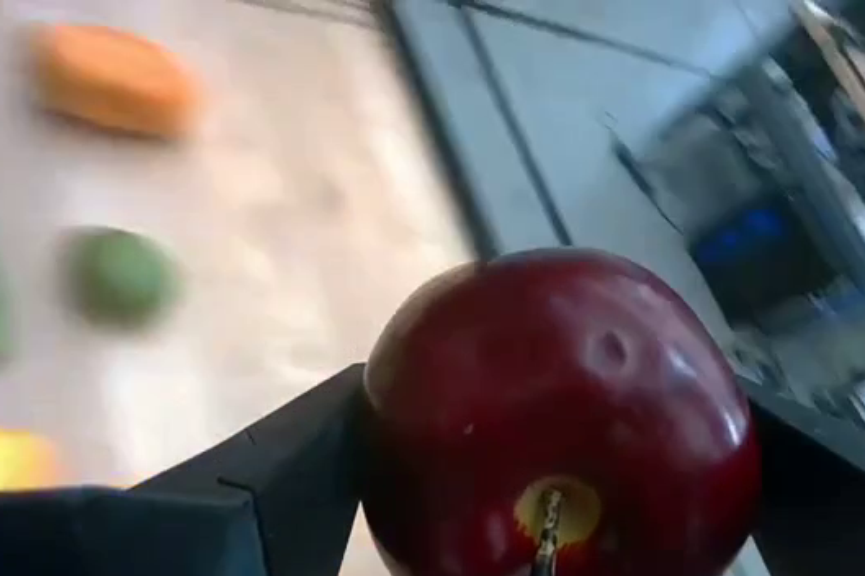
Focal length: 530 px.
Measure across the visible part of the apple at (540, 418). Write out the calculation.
True span ≈ 5.7 cm
Opposite edges: (368, 418), (749, 418)
Span in the image = 749 - 368 = 381 px
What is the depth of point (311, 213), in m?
0.429
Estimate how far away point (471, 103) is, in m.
1.977
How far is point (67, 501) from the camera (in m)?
0.036
